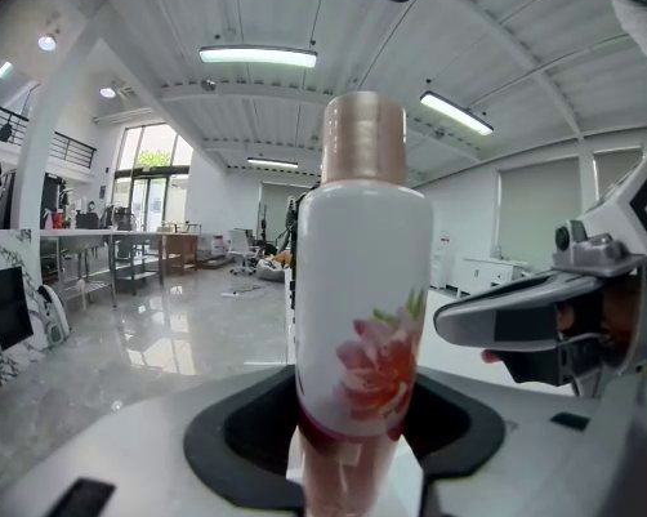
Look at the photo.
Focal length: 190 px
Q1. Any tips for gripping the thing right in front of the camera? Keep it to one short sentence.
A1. Grip it around the middle of its body with light, even force so it stays upright and doesn't get squashed.

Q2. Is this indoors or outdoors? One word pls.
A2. Indoors

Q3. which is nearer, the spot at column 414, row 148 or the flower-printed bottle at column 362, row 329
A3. The flower-printed bottle at column 362, row 329

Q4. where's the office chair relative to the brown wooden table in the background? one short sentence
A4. The chair is to the right of the brown table.

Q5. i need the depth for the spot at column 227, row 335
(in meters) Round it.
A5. About 1.5 m

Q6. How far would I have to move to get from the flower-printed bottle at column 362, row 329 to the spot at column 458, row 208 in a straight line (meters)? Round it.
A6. About 5.3 m

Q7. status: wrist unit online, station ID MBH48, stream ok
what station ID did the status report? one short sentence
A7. The station ID is MBH48.

